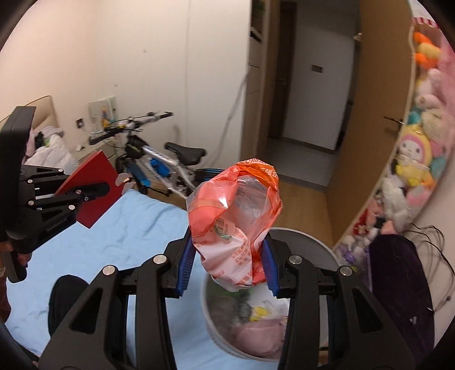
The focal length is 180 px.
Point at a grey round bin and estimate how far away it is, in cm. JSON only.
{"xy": [302, 244], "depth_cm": 28.4}
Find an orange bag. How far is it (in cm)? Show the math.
Pixel: (233, 210)
Opposite edges: (192, 235), (276, 217)
Size in the image = √((276 - 192)² + (235 - 217)²) = 86 px
True size ≈ 4.9 cm
Depth = focal length · true size / size in the image = 180 · 4.9 / 86 = 10.3 cm
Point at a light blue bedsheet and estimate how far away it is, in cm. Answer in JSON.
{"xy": [139, 225], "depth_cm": 61.0}
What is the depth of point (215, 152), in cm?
121.1
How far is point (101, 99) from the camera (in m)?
1.214
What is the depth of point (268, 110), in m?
1.479
